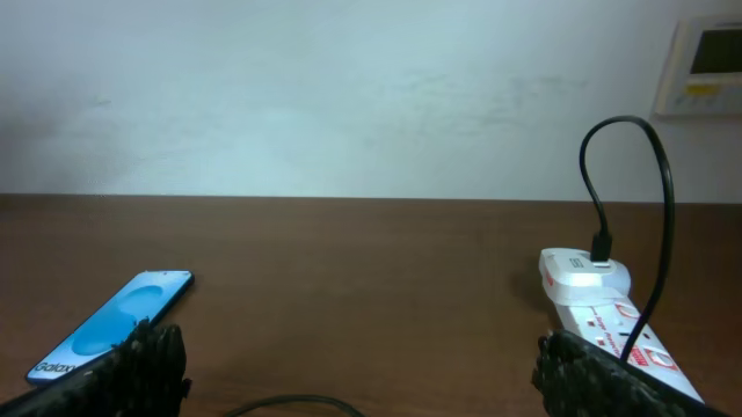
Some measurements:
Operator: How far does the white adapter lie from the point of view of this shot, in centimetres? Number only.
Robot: 33.6
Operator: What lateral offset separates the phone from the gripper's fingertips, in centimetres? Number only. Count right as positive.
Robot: -24.7
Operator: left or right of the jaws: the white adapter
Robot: right
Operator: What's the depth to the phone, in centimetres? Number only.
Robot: 41.6
